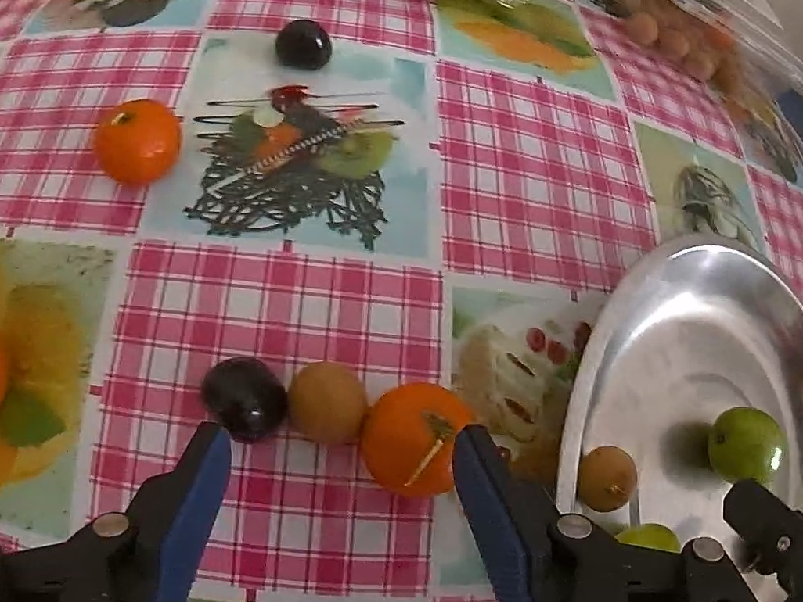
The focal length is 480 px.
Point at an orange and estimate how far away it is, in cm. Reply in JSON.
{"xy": [415, 437], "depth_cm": 13.6}
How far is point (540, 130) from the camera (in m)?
0.22
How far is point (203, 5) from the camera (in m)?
0.23
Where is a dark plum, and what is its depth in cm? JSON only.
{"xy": [243, 398], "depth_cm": 14.2}
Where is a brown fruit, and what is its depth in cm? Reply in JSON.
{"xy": [328, 402], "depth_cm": 14.6}
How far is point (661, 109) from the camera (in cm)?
24.6
